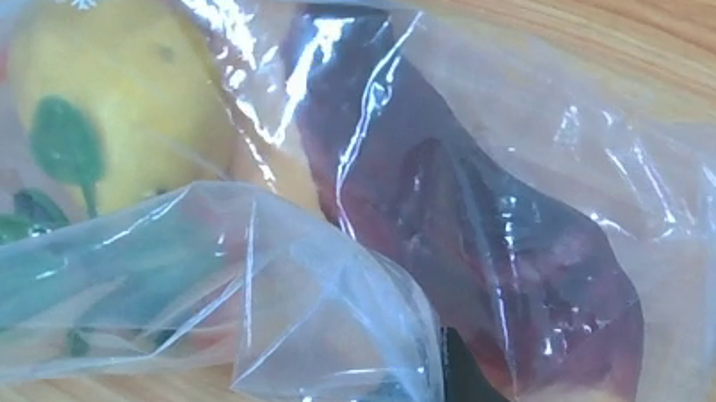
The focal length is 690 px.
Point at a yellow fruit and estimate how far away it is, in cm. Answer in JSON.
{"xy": [122, 64], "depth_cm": 19.7}
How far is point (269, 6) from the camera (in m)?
0.223
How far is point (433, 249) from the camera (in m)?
0.201
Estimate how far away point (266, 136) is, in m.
0.214
